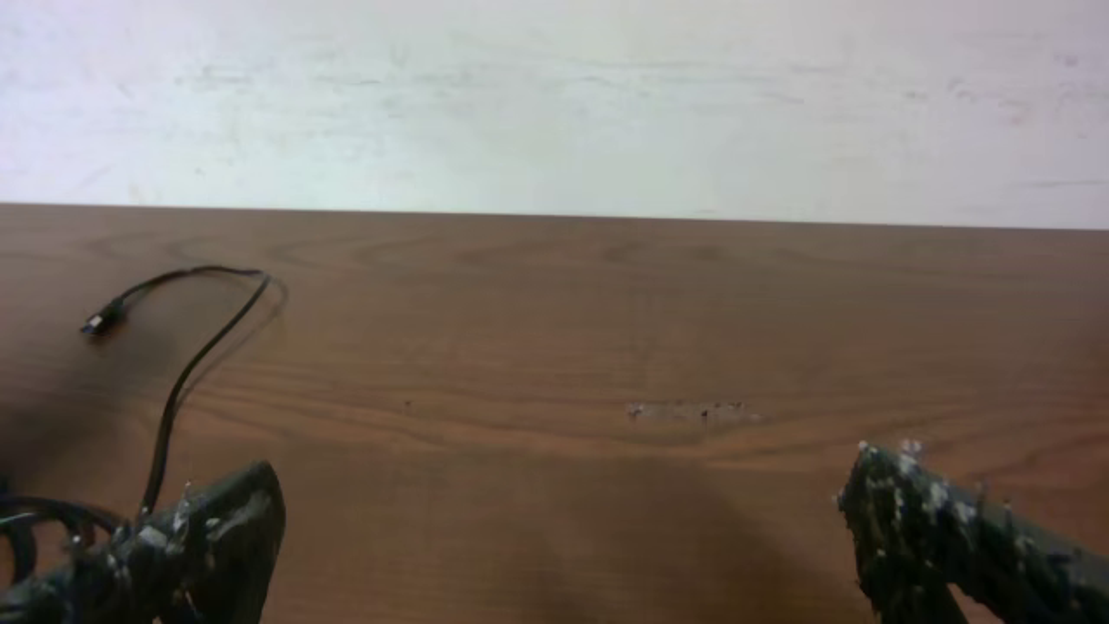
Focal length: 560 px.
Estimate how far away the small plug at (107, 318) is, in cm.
41.7
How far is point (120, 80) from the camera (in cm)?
57.7
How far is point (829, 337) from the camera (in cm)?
41.0
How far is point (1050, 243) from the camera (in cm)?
53.3
